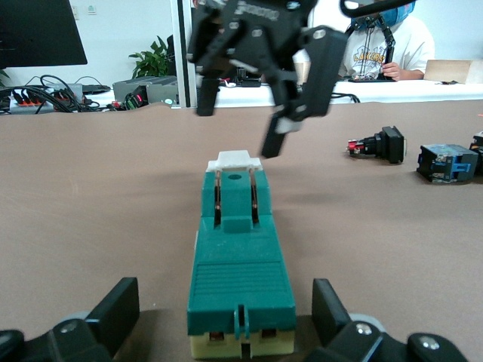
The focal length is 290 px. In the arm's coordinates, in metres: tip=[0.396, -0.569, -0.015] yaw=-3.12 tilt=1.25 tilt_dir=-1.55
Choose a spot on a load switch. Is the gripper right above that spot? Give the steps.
Load switch: at (240, 256)
Spot straight below the gripper: (225, 294)
Offset right in the picture ≈ 0.009 m
Offset up in the picture ≈ -0.008 m (measured in the arm's xy plane; from this camera angle, the point appears above the landing spot)
Picture right, in the arm's axes = (cos(yaw), sin(yaw)) = (cos(-3.12), sin(-3.12)) = (-1.000, -0.022)
Picture up, in the arm's axes = (-sin(yaw), cos(yaw)) = (0.022, -1.000)
Move = offset right × picture right + offset up × picture up = 0.009 × (-1.000, -0.022) + (-0.008) × (0.022, -1.000) = (-0.009, 0.008) m
New position = tip + move = (0.396, -0.569) + (-0.009, 0.008) = (0.387, -0.561) m
Length of the move = √((-0.009)² + 0.008²) = 0.012 m
Lined up (within 0.02 m)? 0.012 < 0.02, so yes
